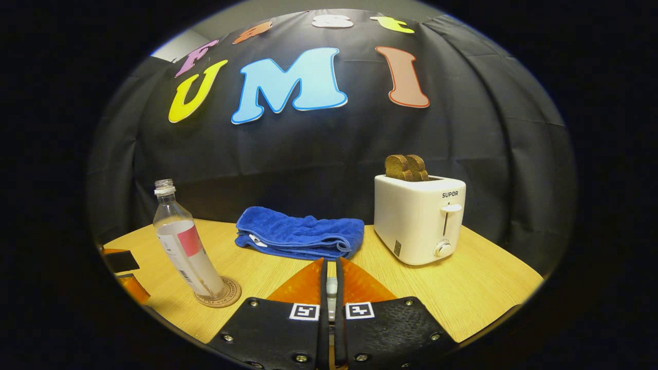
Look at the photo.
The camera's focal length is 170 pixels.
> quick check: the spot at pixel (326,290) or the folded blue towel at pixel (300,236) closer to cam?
spot at pixel (326,290)
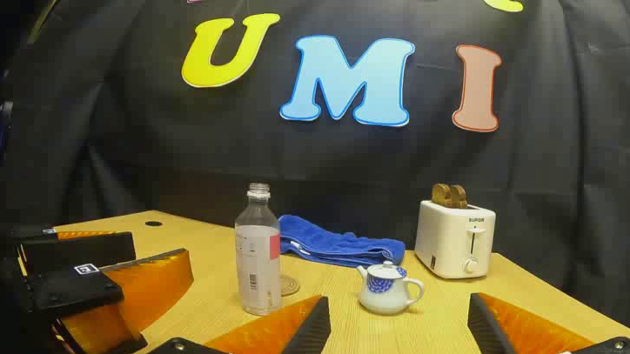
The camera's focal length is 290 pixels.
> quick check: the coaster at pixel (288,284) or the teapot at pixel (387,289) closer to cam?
teapot
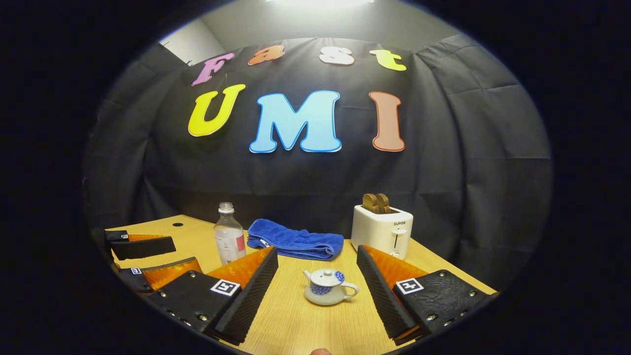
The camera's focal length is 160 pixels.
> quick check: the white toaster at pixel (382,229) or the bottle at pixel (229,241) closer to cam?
bottle
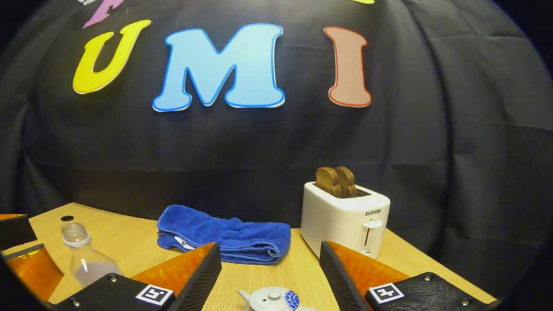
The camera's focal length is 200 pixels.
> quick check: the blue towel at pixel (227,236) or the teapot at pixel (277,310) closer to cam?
teapot
